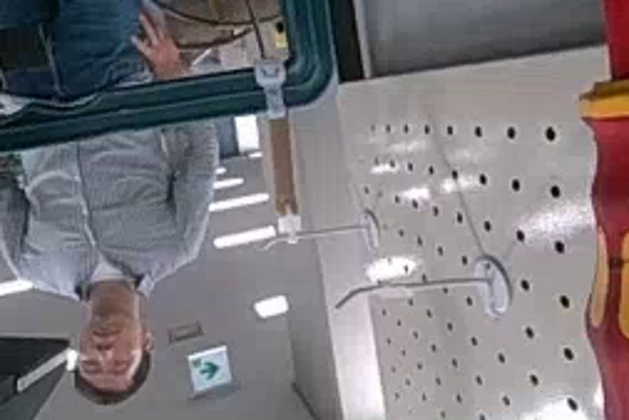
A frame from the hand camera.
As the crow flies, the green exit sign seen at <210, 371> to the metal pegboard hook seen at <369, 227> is 2.880 metres.
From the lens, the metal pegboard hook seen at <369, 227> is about 0.494 metres away.
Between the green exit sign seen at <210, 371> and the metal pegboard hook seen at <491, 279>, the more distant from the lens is the green exit sign.
